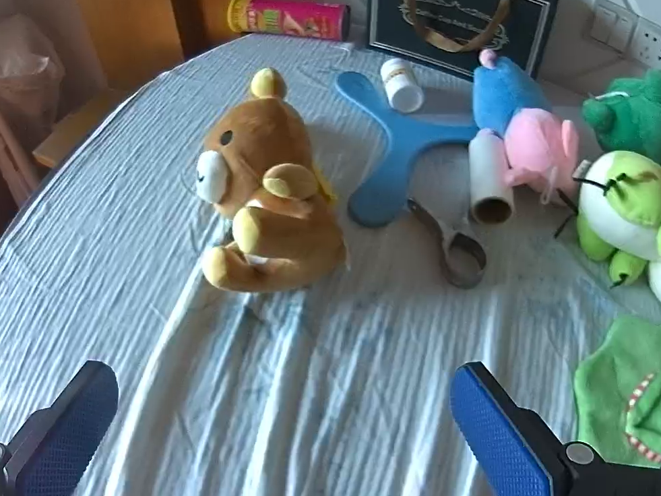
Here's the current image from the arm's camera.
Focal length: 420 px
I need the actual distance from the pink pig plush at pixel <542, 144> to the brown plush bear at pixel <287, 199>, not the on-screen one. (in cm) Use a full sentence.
The straight-line distance between the pink pig plush at pixel <542, 144> and the brown plush bear at pixel <287, 199> is 26.4cm.
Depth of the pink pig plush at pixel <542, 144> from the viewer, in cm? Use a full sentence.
The z-distance from the camera to the pink pig plush at pixel <542, 144> is 34.6cm.
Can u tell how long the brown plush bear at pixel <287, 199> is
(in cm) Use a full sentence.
Physically, the brown plush bear at pixel <287, 199> is about 16.5cm in length.
